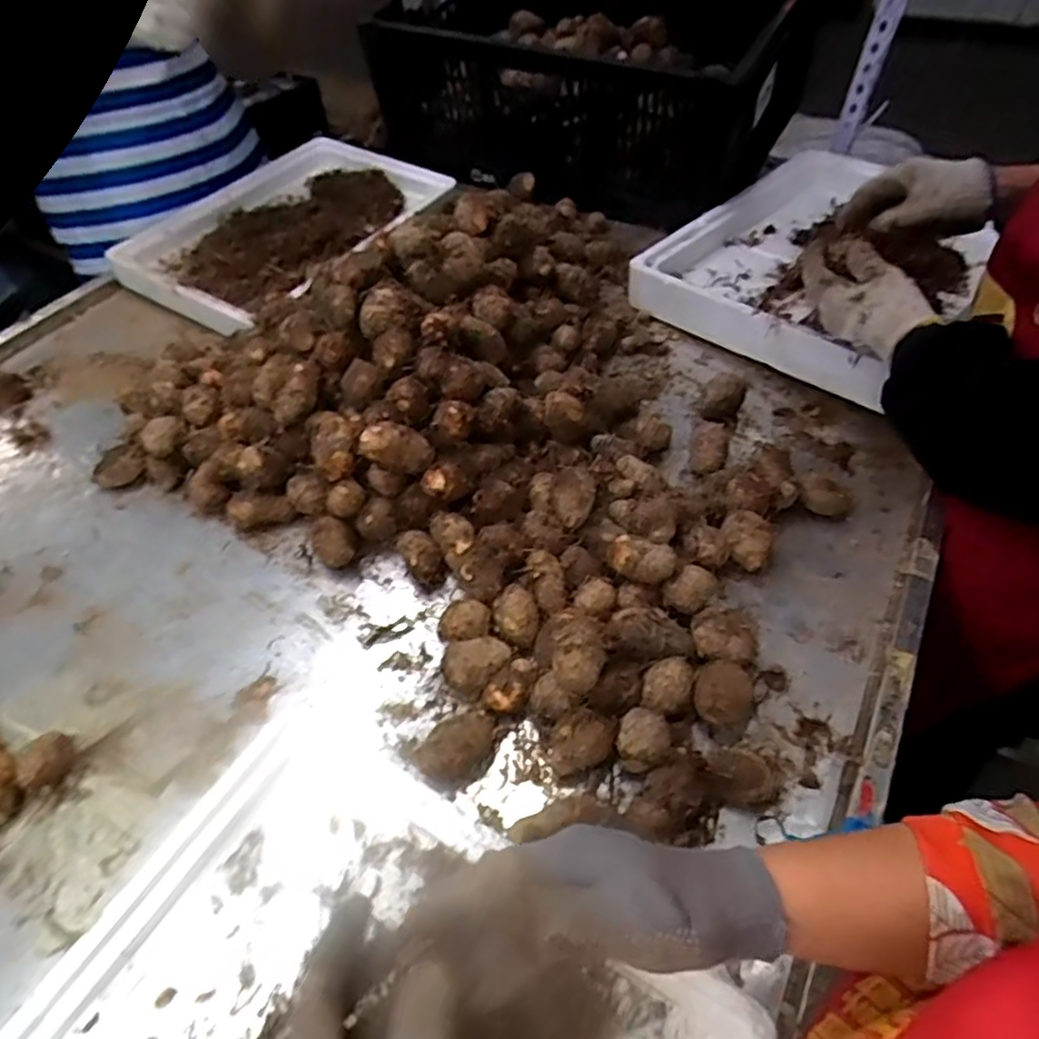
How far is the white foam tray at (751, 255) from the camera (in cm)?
85.8
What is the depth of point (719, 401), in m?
0.710
